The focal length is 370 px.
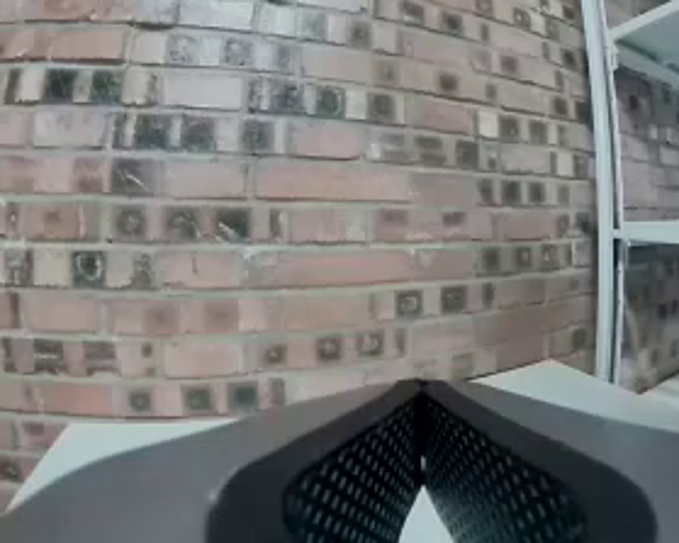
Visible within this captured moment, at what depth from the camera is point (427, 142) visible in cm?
55.3

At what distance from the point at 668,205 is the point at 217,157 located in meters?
1.121

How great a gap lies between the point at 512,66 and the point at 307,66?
0.395 meters

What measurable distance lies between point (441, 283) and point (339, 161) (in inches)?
9.99

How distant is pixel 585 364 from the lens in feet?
2.252

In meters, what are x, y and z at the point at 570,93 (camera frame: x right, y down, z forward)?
(0.482, -0.372, 0.615)

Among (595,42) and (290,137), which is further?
(595,42)

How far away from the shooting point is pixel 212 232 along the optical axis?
501 millimetres

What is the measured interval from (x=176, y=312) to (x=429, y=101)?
0.497 meters

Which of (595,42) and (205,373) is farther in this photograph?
(595,42)

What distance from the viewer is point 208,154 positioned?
48.7 centimetres

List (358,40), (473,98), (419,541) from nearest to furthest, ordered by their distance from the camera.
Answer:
1. (419,541)
2. (358,40)
3. (473,98)

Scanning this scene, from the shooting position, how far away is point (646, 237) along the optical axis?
0.522 metres

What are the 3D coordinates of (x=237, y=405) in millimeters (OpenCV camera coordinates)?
(-148, 192, 533)

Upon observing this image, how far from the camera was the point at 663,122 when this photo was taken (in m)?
0.735

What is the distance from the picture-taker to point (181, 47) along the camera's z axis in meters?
0.458

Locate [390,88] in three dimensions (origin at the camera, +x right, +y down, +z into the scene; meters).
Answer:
(0.073, -0.288, 0.530)

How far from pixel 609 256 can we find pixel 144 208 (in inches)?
31.74

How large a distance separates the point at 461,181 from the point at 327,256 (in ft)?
0.839

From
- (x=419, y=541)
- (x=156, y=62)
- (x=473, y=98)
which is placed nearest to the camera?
(x=419, y=541)

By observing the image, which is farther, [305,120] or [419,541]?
[305,120]

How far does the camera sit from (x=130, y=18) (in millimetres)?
435

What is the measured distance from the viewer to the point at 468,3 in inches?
21.30
